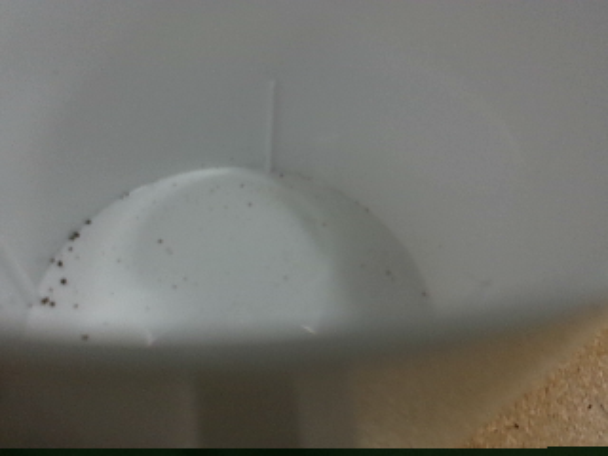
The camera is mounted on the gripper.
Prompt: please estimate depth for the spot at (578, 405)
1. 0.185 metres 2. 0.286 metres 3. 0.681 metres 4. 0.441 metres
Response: 1.

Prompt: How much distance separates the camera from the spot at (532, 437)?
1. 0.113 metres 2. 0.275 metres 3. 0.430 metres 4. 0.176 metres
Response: 4.

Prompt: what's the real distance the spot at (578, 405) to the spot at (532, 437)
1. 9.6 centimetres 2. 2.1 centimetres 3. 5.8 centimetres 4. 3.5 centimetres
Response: 2.

